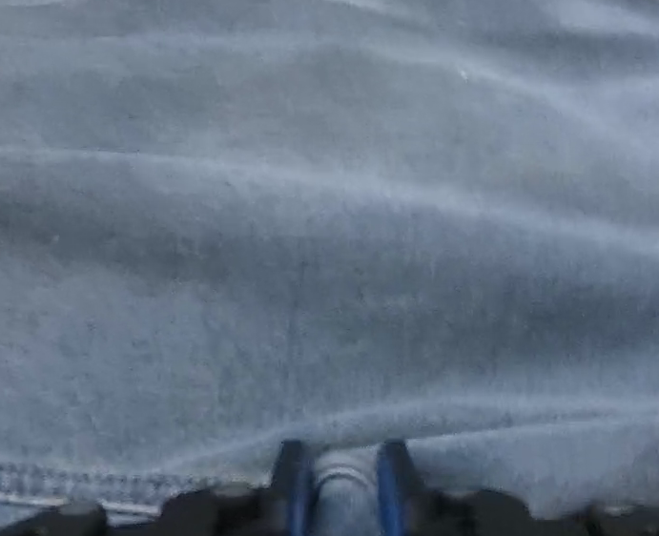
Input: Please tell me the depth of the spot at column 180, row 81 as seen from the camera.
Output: Roughly 18.1 cm from the viewpoint.
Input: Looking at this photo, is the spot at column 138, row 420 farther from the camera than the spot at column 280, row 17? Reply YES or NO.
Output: NO
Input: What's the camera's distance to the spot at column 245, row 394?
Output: 15.0 cm from the camera.
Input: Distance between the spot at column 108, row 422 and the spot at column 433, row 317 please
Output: Roughly 7.6 cm in a straight line.
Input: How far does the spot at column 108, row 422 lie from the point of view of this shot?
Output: Maybe 14.2 cm.
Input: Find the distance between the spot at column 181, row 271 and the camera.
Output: I'd say 15.5 cm.
